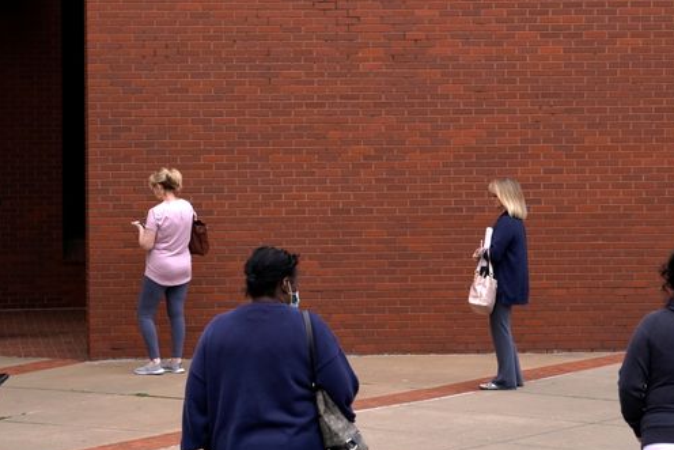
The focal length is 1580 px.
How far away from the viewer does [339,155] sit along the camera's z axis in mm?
14358

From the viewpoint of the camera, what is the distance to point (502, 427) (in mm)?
10741

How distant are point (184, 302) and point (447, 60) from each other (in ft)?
10.6

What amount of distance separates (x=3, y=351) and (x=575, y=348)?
547 centimetres

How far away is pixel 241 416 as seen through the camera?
17.5ft

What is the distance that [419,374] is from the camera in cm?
1332

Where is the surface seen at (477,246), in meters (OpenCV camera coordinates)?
(1.28, 0.20, 14.45)

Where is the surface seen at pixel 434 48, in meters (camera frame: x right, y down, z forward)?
(0.88, -1.61, 14.36)

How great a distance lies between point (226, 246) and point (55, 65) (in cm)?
604

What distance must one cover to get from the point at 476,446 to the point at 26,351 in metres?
6.52

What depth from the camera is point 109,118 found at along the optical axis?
14.2 metres

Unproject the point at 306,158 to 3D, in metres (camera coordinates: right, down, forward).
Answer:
(-0.28, -0.61, 14.33)

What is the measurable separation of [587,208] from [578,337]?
119cm

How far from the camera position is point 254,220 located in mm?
14307

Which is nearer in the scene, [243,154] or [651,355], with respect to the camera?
[651,355]

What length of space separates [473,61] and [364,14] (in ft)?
3.55

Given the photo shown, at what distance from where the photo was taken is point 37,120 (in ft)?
63.6

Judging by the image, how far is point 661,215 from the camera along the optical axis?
14624 millimetres

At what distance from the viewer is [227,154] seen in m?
14.3
